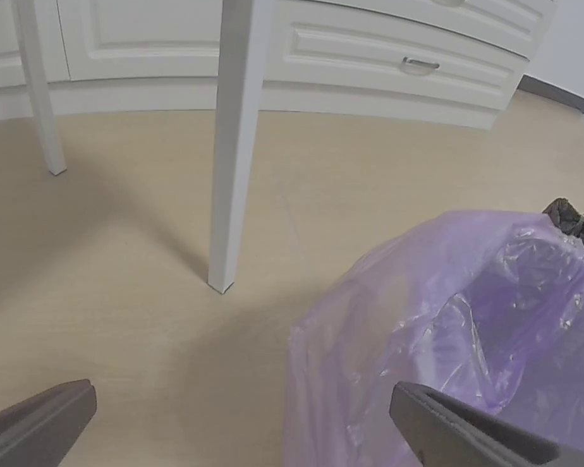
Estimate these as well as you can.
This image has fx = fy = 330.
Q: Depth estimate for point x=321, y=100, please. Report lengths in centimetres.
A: 76.9 cm
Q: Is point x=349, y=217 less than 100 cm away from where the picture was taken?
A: yes
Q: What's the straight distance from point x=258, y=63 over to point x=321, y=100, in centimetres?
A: 60.5 cm
